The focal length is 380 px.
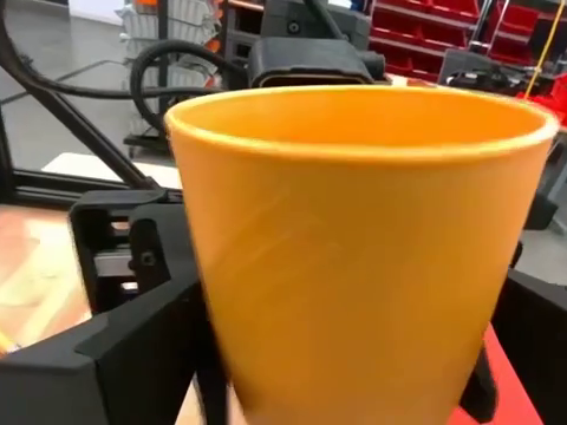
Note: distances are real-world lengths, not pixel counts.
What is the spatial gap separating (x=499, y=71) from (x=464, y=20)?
178.4 cm

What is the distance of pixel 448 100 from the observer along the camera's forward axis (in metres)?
0.100

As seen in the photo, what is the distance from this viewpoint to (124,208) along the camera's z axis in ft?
0.472

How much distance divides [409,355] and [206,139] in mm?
53

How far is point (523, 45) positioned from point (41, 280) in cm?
495.2

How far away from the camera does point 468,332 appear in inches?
2.86

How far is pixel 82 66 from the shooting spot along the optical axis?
352.2 centimetres

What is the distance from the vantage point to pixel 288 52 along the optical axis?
157 millimetres

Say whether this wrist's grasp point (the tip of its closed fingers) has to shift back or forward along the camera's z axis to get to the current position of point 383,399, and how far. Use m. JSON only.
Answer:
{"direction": "back", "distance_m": 0.034}

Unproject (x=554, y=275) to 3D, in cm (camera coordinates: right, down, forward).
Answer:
(163.4, 38.2, 216.8)

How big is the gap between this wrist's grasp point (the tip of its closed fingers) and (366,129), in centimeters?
4.4

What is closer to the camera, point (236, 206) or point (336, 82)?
point (236, 206)

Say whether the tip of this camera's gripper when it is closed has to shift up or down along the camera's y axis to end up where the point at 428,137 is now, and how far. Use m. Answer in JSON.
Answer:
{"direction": "up", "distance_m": 0.040}

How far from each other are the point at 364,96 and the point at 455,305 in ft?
0.216

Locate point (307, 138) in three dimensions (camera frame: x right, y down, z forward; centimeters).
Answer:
(0.7, -2.1, 11.0)

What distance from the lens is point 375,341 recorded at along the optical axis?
67 mm

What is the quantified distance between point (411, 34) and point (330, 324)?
4.414 metres

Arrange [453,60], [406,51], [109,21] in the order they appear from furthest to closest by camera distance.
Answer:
[109,21]
[406,51]
[453,60]

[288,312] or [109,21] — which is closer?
[288,312]

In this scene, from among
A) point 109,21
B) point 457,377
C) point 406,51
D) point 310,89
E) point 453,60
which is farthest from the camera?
point 109,21

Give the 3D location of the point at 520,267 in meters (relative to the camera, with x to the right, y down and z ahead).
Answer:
(1.434, 0.333, 2.197)

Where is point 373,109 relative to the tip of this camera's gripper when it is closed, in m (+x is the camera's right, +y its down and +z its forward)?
(0.008, -0.049, 0.001)

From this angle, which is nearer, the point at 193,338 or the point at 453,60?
the point at 193,338

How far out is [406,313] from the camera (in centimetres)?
6.4

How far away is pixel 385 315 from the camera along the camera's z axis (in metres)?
0.064

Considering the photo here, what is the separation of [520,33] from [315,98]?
5.017 metres

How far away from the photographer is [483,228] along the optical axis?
60 millimetres
